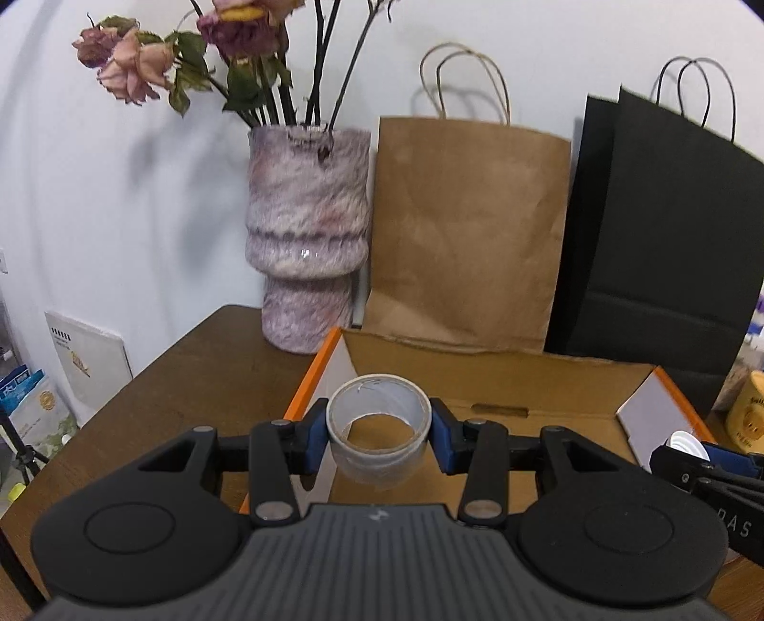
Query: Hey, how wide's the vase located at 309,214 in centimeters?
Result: 12.4
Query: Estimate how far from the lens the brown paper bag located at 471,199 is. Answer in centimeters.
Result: 33.3
